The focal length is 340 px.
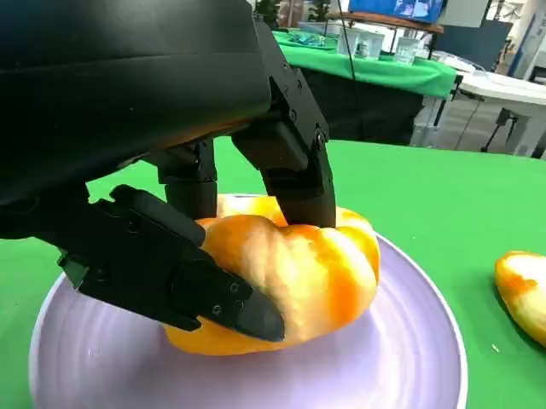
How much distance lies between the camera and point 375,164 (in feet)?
1.38

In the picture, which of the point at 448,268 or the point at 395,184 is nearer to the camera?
the point at 448,268

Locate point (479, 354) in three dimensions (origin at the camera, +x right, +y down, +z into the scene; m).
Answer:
(0.108, 0.080, 0.178)

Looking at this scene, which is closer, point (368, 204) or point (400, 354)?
point (400, 354)

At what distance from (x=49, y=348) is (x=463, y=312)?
21.7 centimetres

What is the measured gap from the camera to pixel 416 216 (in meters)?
0.31

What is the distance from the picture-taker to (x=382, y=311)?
0.19 meters

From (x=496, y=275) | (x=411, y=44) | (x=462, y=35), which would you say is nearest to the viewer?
(x=496, y=275)

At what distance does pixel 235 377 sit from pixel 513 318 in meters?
0.17

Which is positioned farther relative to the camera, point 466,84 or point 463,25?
point 463,25

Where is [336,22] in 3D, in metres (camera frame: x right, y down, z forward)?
(0.194, -0.607, 1.098)

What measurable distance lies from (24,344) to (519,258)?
0.922ft

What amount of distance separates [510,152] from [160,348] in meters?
1.16

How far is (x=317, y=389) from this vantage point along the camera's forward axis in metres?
0.15

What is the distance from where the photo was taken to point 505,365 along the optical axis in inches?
6.80

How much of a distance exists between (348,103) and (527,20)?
5.99 m

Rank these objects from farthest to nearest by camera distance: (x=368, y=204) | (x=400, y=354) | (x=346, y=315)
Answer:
(x=368, y=204) → (x=400, y=354) → (x=346, y=315)

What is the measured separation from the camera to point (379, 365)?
6.27 inches

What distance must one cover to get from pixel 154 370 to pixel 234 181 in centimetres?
20.7

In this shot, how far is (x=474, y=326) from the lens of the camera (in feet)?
0.64

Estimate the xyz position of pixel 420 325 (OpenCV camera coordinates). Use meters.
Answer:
(0.074, 0.062, 0.173)

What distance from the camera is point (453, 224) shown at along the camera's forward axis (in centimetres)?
30.4

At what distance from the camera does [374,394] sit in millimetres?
147
